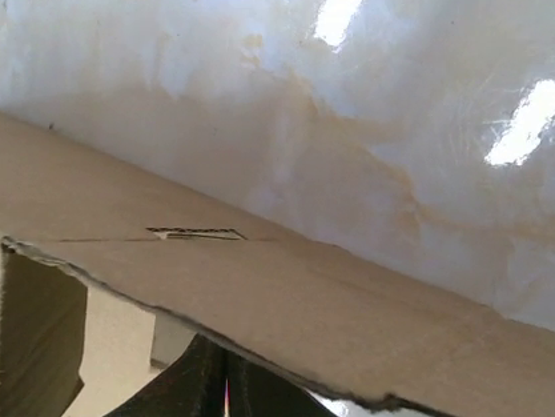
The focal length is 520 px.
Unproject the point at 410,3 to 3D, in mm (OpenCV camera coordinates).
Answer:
(30, -46, 123)

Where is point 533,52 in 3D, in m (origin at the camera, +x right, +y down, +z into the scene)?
(0.051, -0.031, 0.111)

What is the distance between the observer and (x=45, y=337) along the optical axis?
91 mm

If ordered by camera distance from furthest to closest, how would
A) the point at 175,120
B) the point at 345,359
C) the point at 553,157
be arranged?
1. the point at 175,120
2. the point at 553,157
3. the point at 345,359

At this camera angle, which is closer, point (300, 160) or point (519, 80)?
point (519, 80)

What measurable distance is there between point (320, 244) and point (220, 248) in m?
0.045

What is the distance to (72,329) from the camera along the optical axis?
10.2 cm

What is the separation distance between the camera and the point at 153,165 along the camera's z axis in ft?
0.583

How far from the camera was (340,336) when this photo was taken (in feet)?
0.227

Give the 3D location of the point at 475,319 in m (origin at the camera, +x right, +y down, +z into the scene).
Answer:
(0.040, 0.022, 0.105)

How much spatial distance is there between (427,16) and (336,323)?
0.260 feet

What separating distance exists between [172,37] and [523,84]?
10.2 centimetres

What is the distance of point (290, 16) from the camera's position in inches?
5.53

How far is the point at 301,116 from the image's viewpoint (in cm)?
14.3

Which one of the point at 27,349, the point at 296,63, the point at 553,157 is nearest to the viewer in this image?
the point at 27,349

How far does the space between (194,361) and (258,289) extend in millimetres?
31

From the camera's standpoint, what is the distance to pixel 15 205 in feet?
0.293

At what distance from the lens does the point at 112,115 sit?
0.186 metres

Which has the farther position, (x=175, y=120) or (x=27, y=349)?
(x=175, y=120)

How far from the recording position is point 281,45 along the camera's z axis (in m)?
0.143

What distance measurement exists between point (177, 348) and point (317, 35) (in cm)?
11.3

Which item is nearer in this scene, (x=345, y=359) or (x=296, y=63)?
(x=345, y=359)

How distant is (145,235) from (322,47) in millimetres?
72
